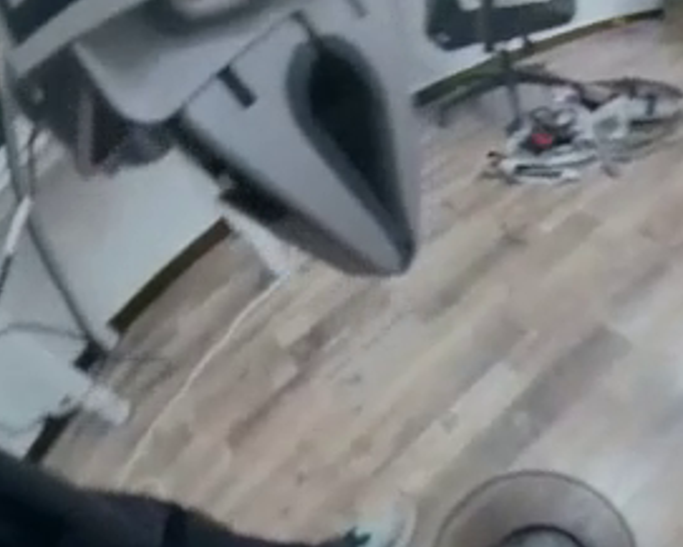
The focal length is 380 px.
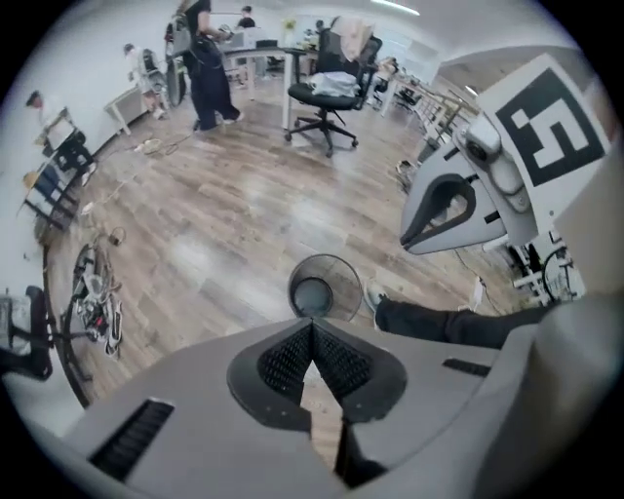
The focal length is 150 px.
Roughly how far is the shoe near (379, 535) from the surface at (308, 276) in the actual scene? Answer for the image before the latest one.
87.0 centimeters.
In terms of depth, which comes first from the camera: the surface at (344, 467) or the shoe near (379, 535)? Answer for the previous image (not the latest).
The shoe near (379, 535).
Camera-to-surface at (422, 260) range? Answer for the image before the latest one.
110.3 centimeters.
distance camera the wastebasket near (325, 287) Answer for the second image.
69.2 centimeters.
